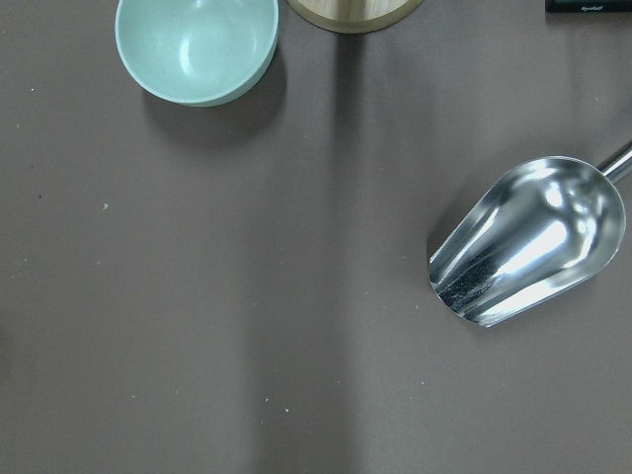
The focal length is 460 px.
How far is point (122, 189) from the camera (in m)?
0.421
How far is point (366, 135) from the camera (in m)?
0.394
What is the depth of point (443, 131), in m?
0.386
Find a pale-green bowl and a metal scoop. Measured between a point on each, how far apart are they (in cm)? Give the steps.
Pale-green bowl: pixel (197, 44), depth ≈ 40.8 cm
Metal scoop: pixel (528, 243), depth ≈ 35.1 cm
Gap across the image ≈ 32.2 cm
Depth gap = 40.8 - 35.1 = 5.7 cm
Distance = √(gap across the image² + depth gap²) = √(32.2² + 5.7²) = 32.7 cm
